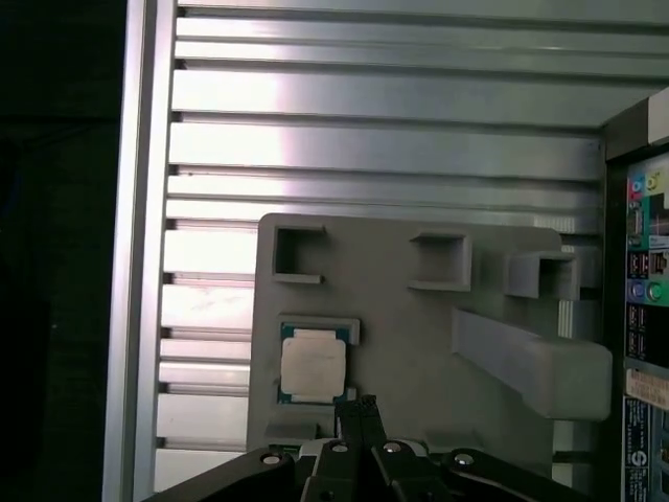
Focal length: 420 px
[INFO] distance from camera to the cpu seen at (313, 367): 0.279 meters
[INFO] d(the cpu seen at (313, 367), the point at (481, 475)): 0.187 meters
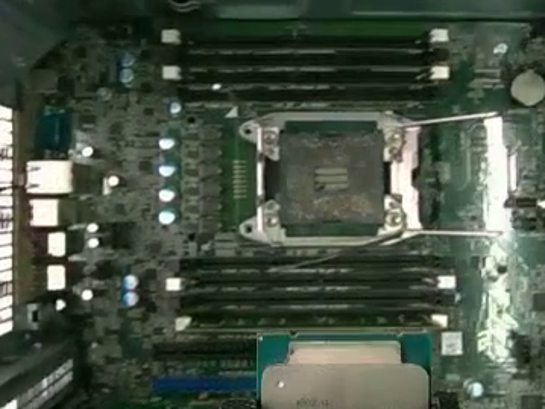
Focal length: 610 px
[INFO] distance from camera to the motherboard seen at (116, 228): 0.346 meters
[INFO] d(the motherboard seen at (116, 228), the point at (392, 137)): 0.164 meters
